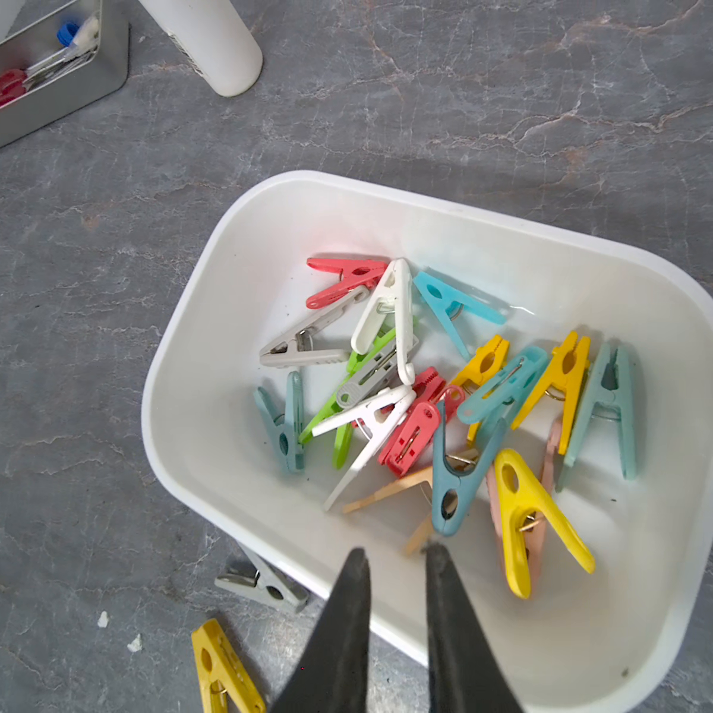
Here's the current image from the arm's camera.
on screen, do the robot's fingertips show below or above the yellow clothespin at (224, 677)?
above
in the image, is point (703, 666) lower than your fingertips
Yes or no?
yes
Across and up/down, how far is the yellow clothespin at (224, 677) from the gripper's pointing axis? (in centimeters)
9.0 centimeters to the left; 15.8 centimeters down
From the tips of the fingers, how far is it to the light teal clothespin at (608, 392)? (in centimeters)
14.4 centimeters
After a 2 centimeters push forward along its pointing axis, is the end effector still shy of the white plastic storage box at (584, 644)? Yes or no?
yes
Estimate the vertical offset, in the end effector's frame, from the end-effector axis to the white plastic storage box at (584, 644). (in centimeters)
8.0 centimeters down
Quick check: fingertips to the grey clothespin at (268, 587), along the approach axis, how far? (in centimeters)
8.1 centimeters
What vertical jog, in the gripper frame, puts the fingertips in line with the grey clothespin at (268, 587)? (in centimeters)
12.4 centimeters down
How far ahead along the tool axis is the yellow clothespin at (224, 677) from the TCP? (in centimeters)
5.7 centimeters
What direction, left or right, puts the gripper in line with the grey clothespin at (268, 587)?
left
